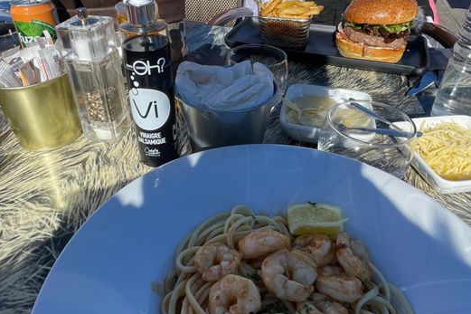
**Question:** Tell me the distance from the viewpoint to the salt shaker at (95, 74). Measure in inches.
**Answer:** 20.9 inches

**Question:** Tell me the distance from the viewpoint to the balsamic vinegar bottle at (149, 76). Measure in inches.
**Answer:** 18.3 inches

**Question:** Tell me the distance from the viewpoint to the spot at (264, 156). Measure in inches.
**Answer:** 18.6 inches

